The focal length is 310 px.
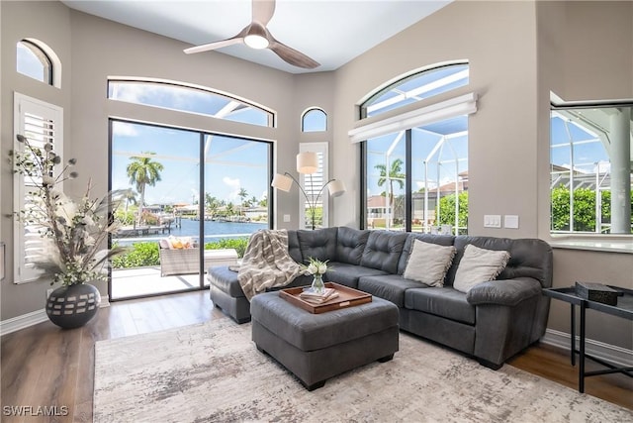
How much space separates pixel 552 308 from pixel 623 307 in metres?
0.99

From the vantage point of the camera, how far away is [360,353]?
92.1 inches

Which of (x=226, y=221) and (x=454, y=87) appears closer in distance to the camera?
(x=454, y=87)

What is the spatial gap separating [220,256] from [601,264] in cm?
485

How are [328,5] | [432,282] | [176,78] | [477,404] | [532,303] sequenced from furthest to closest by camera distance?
[176,78], [328,5], [432,282], [532,303], [477,404]

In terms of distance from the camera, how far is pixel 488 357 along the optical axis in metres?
2.42

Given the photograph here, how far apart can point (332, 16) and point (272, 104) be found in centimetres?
191

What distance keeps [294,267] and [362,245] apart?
1.14 metres

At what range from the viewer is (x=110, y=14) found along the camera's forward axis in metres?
3.94

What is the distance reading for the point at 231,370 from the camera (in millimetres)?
2418

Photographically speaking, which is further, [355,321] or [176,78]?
[176,78]

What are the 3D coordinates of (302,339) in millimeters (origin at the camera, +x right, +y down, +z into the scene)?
(-98, 876, 2102)

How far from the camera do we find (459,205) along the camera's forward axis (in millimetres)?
4188

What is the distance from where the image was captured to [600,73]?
11.3ft

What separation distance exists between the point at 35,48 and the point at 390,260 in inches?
193

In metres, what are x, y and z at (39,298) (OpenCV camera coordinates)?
(-3.18, 1.00, 3.52)

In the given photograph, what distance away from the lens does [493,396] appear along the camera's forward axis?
2.07m

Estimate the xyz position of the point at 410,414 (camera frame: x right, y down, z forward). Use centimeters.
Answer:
(58, 125, 189)

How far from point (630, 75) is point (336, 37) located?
3.51 m

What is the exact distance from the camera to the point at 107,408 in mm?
1941

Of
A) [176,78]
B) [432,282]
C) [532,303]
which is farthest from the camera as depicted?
[176,78]

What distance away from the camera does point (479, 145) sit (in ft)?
11.4

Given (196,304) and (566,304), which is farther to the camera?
(196,304)
